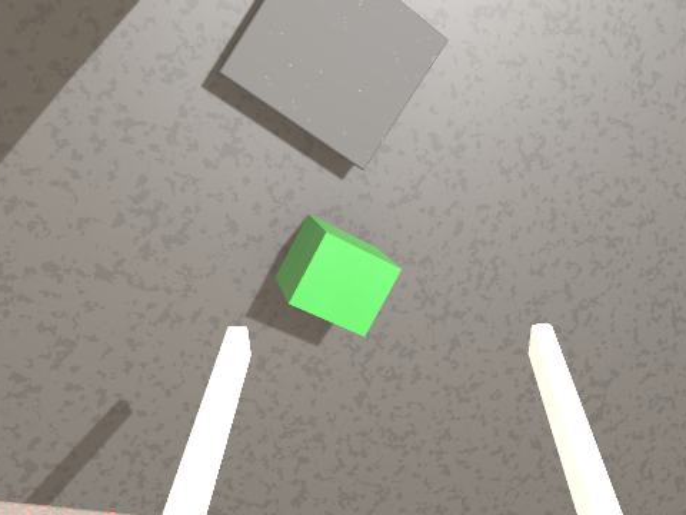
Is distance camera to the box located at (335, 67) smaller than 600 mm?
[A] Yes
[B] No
A
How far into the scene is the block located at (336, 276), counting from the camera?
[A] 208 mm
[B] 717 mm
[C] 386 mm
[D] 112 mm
C
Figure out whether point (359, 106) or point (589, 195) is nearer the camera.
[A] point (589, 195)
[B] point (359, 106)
B
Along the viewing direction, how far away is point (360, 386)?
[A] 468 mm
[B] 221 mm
A
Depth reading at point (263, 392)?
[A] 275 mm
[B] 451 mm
B
